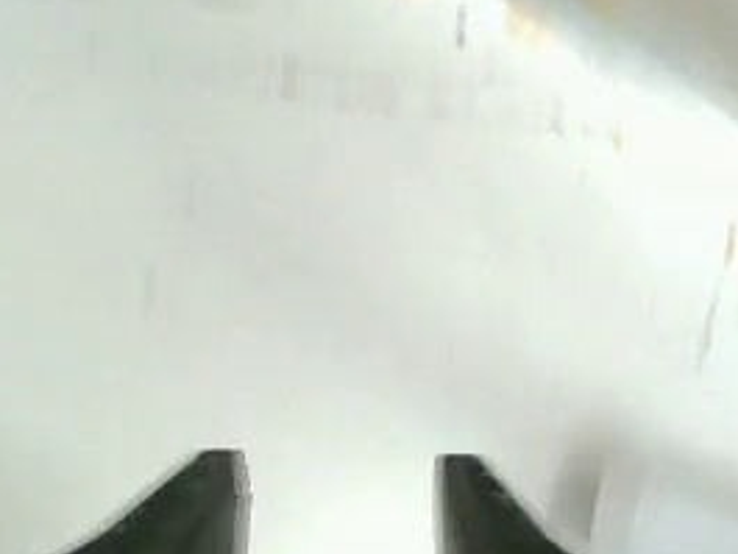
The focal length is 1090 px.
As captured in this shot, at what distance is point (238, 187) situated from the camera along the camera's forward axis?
0.37 meters

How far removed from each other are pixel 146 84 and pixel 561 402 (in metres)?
0.18

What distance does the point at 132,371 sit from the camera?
0.35m

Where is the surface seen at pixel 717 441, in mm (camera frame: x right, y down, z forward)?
(125, 59, 385)

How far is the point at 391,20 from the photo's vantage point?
40.1 cm

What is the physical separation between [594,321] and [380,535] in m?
0.11

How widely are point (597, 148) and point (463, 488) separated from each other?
0.30m

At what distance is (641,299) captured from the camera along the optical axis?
39.3 cm

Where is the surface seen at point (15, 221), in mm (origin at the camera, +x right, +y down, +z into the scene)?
(-113, -17, 354)

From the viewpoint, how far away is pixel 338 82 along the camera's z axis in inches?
15.34

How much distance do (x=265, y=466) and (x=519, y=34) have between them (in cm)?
18.6

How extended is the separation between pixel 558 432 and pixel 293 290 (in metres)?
0.10

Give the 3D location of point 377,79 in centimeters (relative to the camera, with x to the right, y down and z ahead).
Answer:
(0.3, -6.9, 39.3)

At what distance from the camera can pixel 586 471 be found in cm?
37.1

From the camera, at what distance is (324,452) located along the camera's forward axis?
0.35 meters

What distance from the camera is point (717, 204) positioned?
411 millimetres

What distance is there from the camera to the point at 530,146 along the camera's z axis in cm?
40.0

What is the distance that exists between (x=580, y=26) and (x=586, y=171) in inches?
2.32
